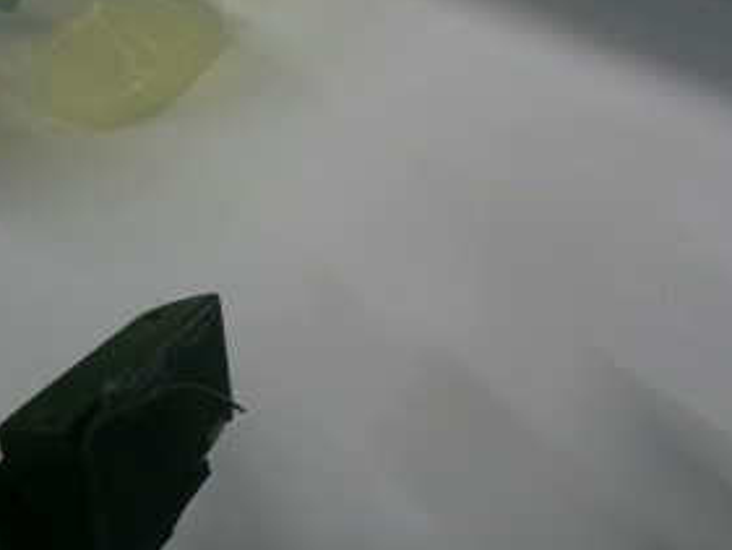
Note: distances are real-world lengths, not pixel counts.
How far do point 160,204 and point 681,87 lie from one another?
15.6 centimetres

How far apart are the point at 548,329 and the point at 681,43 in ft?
0.341

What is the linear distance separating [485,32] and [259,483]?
0.494 feet

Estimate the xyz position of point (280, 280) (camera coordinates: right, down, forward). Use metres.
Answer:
(-0.022, 0.001, 0.153)

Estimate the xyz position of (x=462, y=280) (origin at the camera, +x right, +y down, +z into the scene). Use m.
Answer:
(0.024, 0.001, 0.140)

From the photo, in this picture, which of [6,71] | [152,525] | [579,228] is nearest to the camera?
[152,525]

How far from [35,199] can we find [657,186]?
7.28 inches

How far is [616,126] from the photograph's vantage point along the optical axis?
152 millimetres

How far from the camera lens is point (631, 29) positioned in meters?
0.169

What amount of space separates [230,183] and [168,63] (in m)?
0.067

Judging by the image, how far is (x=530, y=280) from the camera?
0.135 metres

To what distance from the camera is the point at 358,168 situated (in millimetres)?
166

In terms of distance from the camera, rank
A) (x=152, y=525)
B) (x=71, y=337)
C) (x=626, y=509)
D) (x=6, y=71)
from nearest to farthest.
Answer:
(x=152, y=525) → (x=626, y=509) → (x=71, y=337) → (x=6, y=71)

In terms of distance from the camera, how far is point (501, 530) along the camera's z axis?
0.110 m

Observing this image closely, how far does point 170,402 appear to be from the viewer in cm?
7.7

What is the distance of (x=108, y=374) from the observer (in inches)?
2.78

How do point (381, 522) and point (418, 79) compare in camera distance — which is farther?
point (418, 79)

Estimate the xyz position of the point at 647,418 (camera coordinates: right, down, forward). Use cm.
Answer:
(5.9, 3.0, 11.2)

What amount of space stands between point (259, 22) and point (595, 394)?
0.175 meters

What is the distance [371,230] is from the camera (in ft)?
0.505

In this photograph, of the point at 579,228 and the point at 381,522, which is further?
the point at 579,228

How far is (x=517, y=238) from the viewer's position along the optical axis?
0.142 meters

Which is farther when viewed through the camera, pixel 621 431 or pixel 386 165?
pixel 386 165
